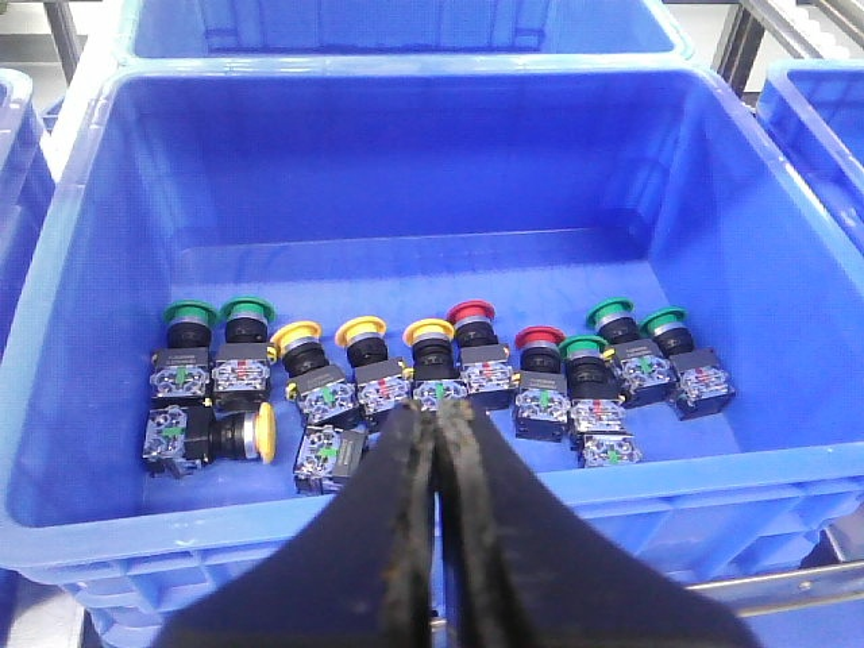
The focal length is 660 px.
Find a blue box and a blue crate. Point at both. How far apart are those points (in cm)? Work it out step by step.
Blue box: at (159, 27), depth ≈ 53.6 cm
Blue crate: at (402, 192), depth ≈ 53.2 cm
Gap in the image plane ≈ 23.4 cm
Depth gap = 53.6 - 53.2 = 0.4 cm
Straight-line distance = √(gap in the image plane² + depth gap²) = √(23.4² + 0.4²) = 23.4 cm
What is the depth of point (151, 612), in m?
0.298
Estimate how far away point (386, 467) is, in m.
0.087
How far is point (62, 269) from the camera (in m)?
0.320
